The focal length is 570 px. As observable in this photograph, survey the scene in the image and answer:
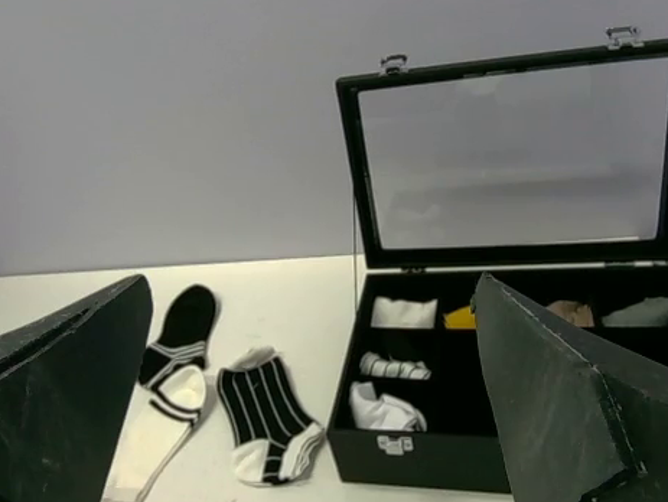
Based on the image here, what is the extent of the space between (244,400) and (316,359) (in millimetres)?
102

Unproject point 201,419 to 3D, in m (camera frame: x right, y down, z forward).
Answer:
(-0.156, 0.197, 0.674)

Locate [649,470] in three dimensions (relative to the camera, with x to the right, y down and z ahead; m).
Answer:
(0.038, 0.026, 0.069)

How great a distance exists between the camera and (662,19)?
0.628 metres

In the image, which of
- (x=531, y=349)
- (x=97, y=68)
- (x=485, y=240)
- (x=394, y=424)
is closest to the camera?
(x=531, y=349)

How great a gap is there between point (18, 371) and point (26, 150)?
923 mm

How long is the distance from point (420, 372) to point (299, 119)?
1.240ft

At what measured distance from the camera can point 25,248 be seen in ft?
3.328

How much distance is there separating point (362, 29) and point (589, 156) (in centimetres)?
30.6

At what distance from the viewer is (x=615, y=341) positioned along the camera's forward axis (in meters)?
0.597

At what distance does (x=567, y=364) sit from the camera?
0.303 feet

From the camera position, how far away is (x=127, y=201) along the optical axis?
2.980 feet

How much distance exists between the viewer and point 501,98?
59.4cm

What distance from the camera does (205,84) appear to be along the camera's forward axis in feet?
2.509

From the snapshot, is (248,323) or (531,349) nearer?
(531,349)

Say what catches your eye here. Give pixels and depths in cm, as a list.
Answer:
- open black compartment box (434,460): 51.8 cm

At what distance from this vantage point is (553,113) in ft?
1.949

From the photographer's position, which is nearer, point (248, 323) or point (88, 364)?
point (88, 364)
